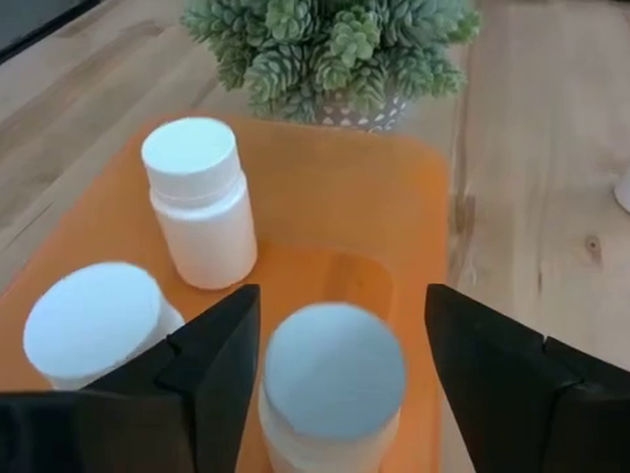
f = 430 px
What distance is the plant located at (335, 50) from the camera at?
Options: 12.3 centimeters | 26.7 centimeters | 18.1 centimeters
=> 18.1 centimeters
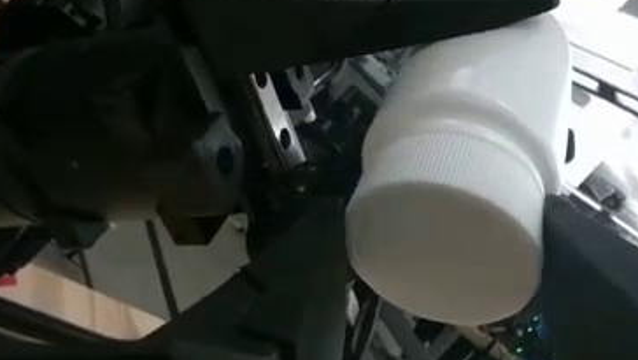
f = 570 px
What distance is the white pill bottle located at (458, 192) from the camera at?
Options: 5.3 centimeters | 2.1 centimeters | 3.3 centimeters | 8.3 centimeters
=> 8.3 centimeters
